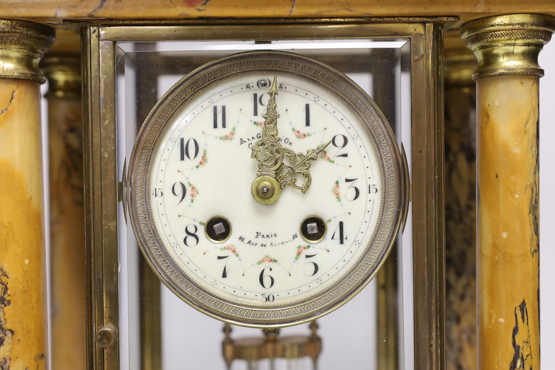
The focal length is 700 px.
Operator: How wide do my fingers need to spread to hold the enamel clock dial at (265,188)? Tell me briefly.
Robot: I'd put it at 11.5 centimetres.
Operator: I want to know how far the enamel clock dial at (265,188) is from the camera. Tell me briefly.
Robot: Around 28.7 centimetres.
